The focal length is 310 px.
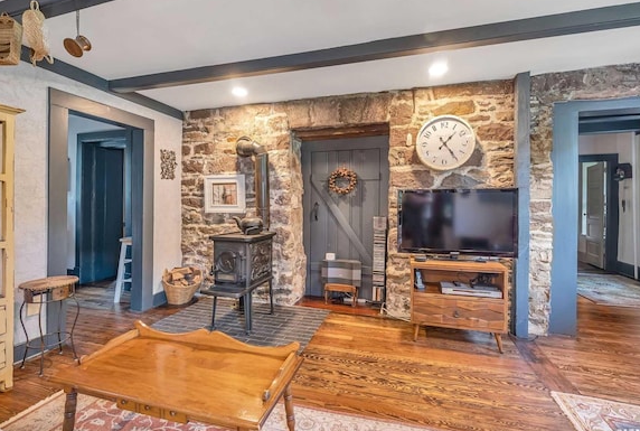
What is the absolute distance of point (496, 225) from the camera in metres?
2.81

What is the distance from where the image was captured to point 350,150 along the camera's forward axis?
3.91 m

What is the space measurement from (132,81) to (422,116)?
9.78ft

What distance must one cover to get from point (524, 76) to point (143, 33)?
10.7 feet

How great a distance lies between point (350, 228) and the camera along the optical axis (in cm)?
396

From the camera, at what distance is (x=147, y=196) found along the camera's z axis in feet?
11.6

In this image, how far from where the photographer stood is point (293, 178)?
3.81m

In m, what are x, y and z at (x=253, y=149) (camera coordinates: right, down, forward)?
(-0.78, -0.78, 3.52)

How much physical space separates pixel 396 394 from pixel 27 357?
2861mm

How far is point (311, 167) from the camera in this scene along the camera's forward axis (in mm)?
4062

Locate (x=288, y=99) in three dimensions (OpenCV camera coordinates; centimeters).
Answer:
(-38, -139, 359)

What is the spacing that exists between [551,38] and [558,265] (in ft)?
6.58

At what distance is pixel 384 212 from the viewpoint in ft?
12.5

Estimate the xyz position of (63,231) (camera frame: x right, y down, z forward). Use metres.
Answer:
(-2.28, 0.14, 2.65)

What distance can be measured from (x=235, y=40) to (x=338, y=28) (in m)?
0.80

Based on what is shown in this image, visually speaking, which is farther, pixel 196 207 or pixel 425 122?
pixel 196 207

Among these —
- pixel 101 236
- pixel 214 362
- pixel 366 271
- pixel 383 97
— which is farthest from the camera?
pixel 101 236

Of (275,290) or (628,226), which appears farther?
(628,226)

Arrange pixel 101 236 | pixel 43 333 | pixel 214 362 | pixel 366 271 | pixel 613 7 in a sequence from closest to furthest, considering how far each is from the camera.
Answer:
1. pixel 214 362
2. pixel 613 7
3. pixel 43 333
4. pixel 366 271
5. pixel 101 236

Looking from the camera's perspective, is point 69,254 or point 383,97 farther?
point 69,254

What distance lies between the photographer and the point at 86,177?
4.54m

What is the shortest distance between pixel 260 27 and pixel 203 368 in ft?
7.16

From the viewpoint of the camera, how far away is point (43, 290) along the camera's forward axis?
2.20 meters
